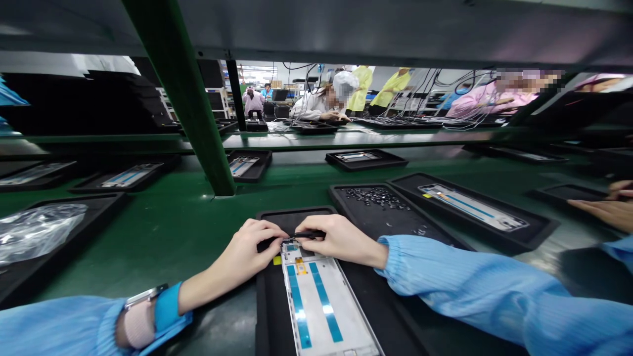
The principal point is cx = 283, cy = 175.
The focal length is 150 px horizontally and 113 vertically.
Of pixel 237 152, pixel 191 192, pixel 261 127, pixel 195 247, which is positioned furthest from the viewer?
pixel 261 127

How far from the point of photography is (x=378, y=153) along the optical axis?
0.64m

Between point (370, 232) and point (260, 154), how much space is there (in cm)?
48.1

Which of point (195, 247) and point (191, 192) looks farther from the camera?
point (191, 192)

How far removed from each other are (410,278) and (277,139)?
2.935 ft

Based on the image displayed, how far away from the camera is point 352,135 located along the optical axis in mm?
3682

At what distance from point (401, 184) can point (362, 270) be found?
0.32 meters

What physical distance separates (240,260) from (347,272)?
146 millimetres

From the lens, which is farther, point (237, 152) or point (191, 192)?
point (237, 152)

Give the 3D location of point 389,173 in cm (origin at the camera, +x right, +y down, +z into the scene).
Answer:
(32.7, -1.0, 47.7)

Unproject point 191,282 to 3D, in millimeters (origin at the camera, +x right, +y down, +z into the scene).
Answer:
(-105, 159, 175)

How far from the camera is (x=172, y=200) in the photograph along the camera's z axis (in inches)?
13.91

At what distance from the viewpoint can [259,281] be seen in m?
0.19

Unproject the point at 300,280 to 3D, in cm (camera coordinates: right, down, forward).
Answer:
(2.2, 17.4, 19.5)

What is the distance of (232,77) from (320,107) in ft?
2.63

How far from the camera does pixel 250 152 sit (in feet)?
2.04

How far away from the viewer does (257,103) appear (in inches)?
152.07

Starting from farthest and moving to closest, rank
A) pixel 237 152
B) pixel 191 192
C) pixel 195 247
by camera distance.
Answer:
pixel 237 152
pixel 191 192
pixel 195 247

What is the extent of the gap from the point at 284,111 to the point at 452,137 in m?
2.69

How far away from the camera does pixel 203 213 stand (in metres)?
0.32

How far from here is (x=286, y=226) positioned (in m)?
0.28

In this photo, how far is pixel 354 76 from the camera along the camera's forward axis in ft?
3.44
